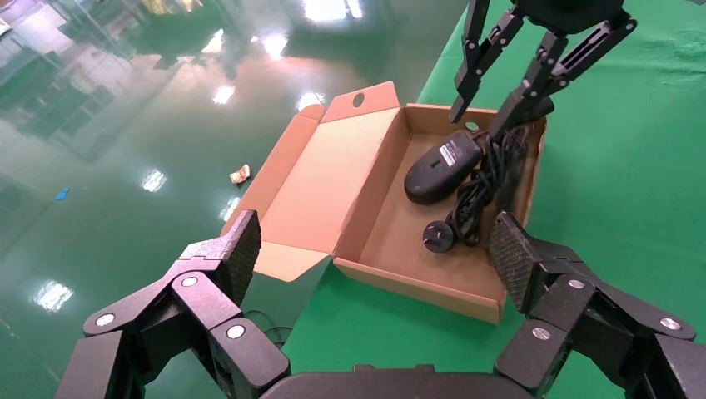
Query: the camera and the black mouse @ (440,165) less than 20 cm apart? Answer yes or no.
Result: no
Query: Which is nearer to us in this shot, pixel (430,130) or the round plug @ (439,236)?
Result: the round plug @ (439,236)
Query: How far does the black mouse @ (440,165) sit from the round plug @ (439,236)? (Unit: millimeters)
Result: 83 mm
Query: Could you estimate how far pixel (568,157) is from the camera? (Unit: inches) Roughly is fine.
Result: 17 in
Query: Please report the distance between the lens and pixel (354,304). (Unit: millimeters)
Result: 410 mm
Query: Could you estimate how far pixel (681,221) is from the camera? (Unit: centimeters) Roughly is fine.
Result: 36 cm
